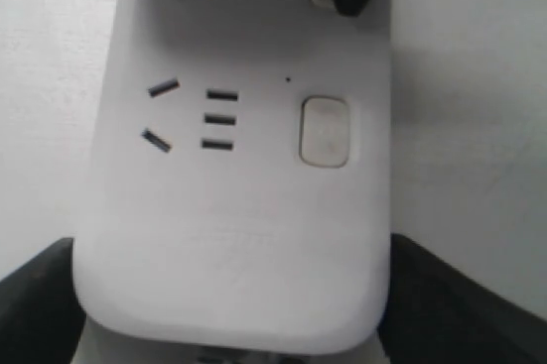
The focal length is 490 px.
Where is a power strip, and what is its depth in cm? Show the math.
Location: (229, 214)
Endpoints: (92, 150), (389, 150)
Size in the image = 389 − 92 = 297 px
Physical size ≈ 6.9 cm
Depth = focal length × physical size / size in the image = 490 × 6.9 / 297 = 11.4 cm
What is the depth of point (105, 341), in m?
0.133
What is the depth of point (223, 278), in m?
0.105
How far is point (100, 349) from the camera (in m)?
0.132
